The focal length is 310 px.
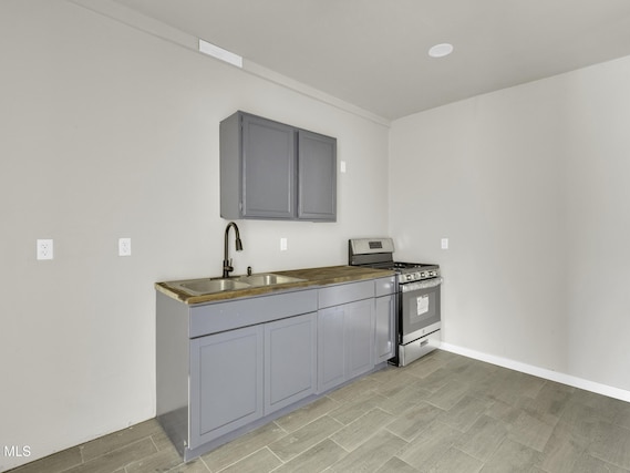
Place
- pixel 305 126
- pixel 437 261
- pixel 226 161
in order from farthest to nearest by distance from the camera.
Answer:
pixel 437 261 > pixel 305 126 > pixel 226 161

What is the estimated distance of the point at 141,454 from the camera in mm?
1854

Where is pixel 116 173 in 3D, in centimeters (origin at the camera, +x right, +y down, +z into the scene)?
(-133, -42, 207)

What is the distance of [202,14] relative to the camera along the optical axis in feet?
7.00

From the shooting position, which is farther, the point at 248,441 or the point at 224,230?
the point at 224,230

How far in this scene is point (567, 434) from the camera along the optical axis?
214 centimetres

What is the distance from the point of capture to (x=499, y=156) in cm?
333

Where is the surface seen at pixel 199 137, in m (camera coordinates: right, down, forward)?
(-0.91, -0.78, 2.45)

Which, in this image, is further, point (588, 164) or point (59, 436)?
point (588, 164)

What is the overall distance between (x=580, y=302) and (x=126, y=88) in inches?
160

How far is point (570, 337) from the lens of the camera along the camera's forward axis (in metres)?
2.89

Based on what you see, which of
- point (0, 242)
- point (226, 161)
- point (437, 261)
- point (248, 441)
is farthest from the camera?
point (437, 261)

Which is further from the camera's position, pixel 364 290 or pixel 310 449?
pixel 364 290

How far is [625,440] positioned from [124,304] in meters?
3.43

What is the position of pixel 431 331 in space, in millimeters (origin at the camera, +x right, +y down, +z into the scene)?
(1298, 1068, 3552)

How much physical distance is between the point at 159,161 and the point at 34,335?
1.31m

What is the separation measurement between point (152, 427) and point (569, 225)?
3780 mm

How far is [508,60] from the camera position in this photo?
2729 millimetres

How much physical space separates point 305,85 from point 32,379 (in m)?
3.13

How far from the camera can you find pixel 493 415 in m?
2.34

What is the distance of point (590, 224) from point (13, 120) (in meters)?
4.27

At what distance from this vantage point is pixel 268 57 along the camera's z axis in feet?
8.73

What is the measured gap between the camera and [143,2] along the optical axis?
2011 millimetres
